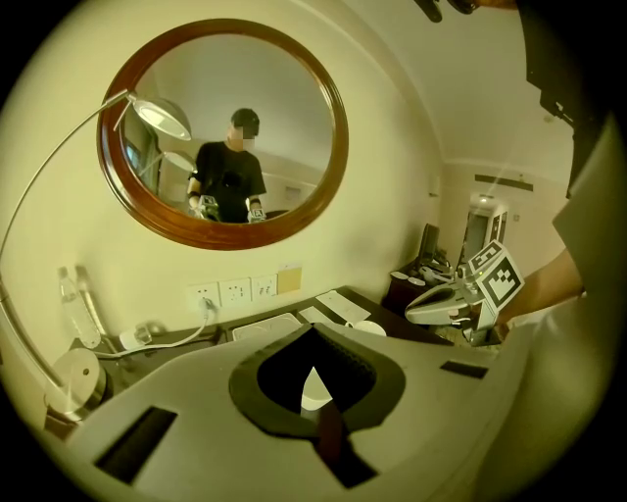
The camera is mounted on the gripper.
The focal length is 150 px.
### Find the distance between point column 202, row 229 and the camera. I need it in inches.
12.1 in

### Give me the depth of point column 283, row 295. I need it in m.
0.536 m

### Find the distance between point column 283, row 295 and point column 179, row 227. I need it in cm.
40.0 cm

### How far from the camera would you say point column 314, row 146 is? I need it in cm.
46.3 cm

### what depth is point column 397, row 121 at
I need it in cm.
78.6 cm

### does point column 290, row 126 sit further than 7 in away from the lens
yes

